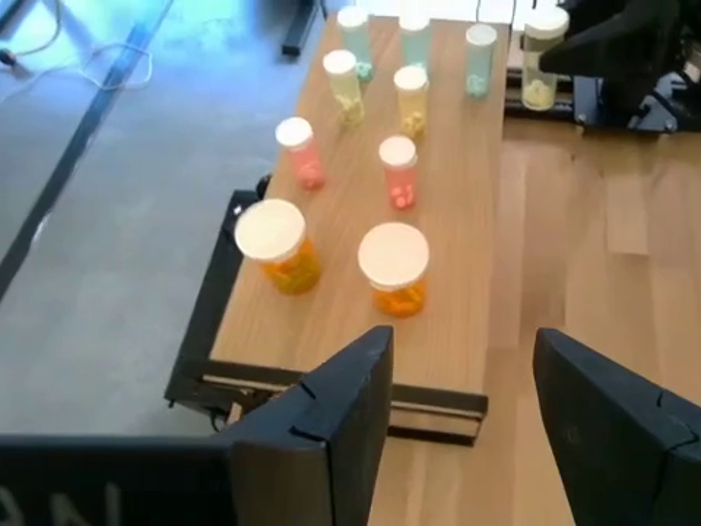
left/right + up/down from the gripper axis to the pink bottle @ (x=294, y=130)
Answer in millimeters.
To line the gripper up with the pink bottle @ (x=294, y=130) in its own frame, it should move 112 millimeters left and 30 millimeters up.
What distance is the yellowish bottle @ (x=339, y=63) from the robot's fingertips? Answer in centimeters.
The yellowish bottle @ (x=339, y=63) is located 35.4 centimeters from the end effector's fingertips.
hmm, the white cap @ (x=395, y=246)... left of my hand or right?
The lateral correction needed for the white cap @ (x=395, y=246) is to the left.
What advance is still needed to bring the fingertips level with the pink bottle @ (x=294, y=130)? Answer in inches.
The remaining forward travel before the fingers are even with the pink bottle @ (x=294, y=130) is 11.4 inches.
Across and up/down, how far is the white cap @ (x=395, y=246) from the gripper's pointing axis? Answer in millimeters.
The sideways and vertical offset from the gripper's axis to the white cap @ (x=395, y=246) is 29 millimeters left and 39 millimeters down.
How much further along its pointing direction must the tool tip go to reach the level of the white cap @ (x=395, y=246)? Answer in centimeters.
The approach-axis offset between the TCP and the white cap @ (x=395, y=246) is 20.4 centimeters.
